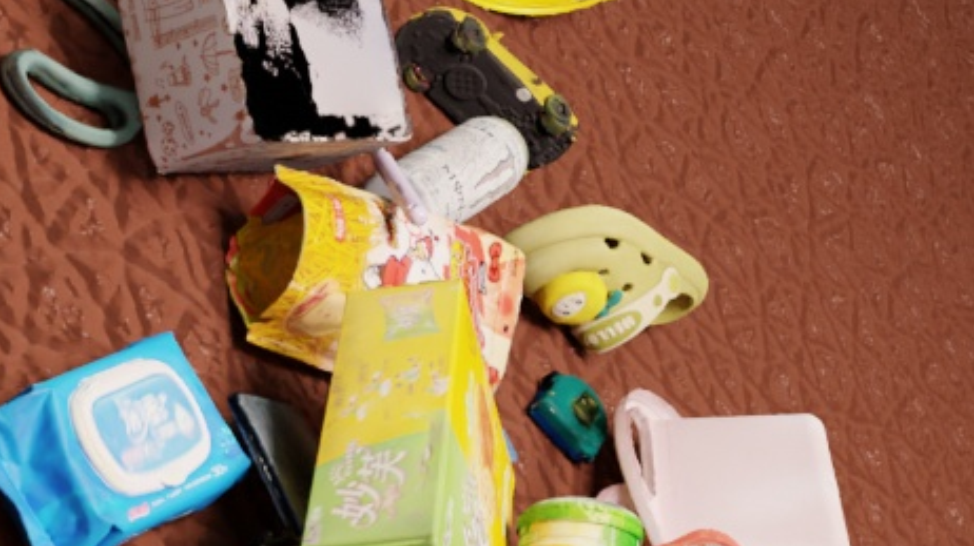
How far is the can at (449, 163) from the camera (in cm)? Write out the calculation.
Edges: (373, 193), (522, 135)
Physical size ≈ 10.7 cm
Apparent size = √((522 - 373)² + (193 - 135)²) = 160 px
Focal length ≈ 1930 px
Distance = focal length × physical size / apparent size = 1930 × 10.7 / 160 = 129.1 cm
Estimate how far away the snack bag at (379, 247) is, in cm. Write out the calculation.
Edges: (227, 244), (513, 344)
Physical size ≈ 18.5 cm
Apparent size = √((513 - 227)² + (344 - 244)²) = 303 px
Distance = focal length × physical size / apparent size = 1930 × 18.5 / 303 = 117.8 cm
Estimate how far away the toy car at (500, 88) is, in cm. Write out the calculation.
Edges: (406, 21), (555, 161)
Physical size ≈ 14.6 cm
Apparent size = √((555 - 406)² + (161 - 21)²) = 204 px
Distance = focal length × physical size / apparent size = 1930 × 14.6 / 204 = 138.1 cm
